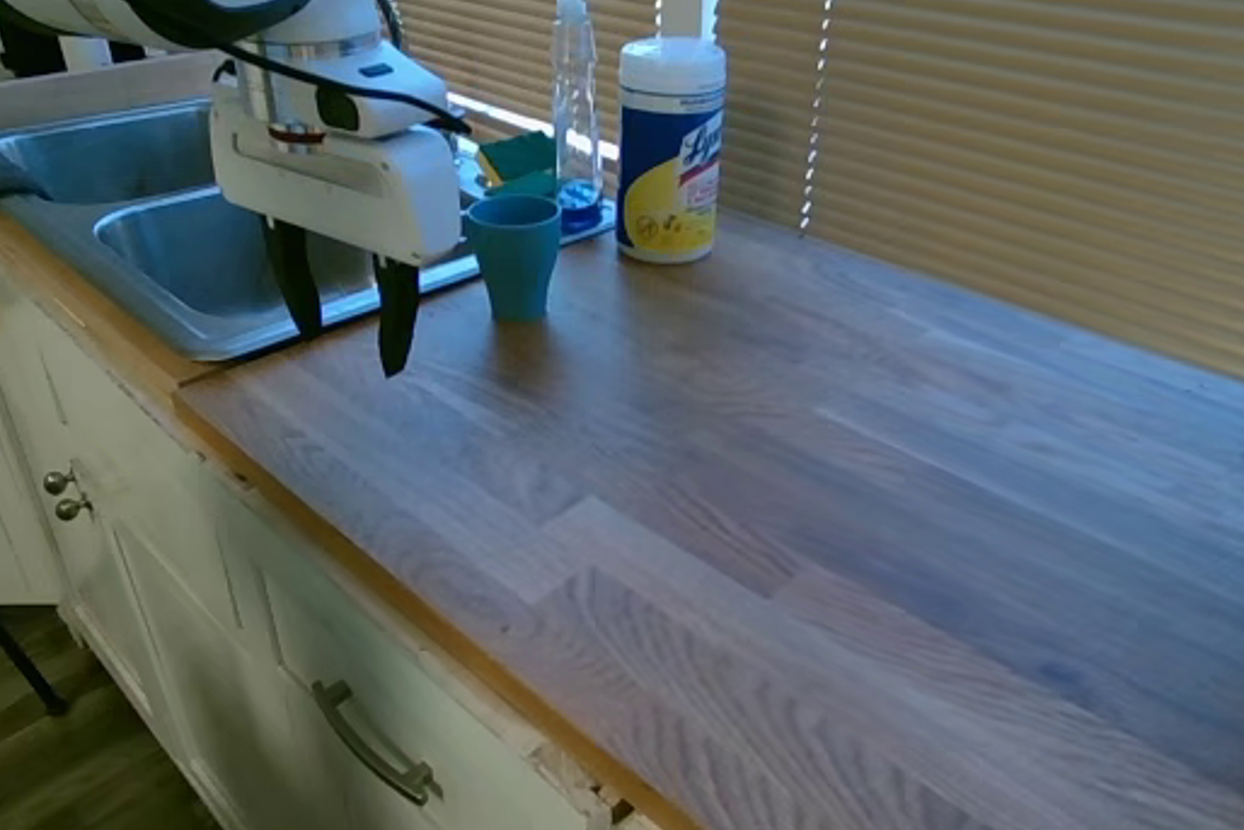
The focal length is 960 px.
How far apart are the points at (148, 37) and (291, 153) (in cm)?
14.2
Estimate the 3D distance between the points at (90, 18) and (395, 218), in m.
0.18
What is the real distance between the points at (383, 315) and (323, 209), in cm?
7.6
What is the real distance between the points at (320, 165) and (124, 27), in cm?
14.4
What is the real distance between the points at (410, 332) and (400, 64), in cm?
17.4
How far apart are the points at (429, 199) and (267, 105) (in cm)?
10.7
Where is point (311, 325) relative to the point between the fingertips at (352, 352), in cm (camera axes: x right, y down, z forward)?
-3.3, -2.0, 1.3
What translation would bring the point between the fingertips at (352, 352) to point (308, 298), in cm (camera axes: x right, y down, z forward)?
-3.2, -3.8, 0.3
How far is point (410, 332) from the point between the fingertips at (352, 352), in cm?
6.0
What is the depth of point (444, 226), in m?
0.57
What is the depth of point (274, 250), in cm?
66.5
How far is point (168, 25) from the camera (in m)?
0.45
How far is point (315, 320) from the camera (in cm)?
69.6
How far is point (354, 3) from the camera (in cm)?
53.9
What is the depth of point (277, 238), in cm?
65.7
